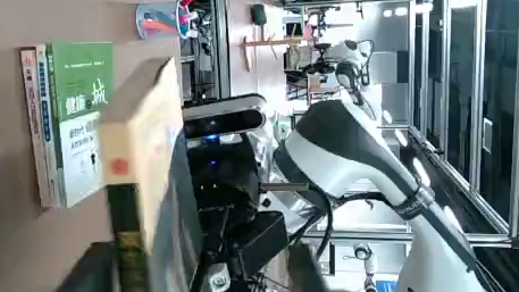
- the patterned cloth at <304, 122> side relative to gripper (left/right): not in frame
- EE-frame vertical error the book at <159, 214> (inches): up by 0.8
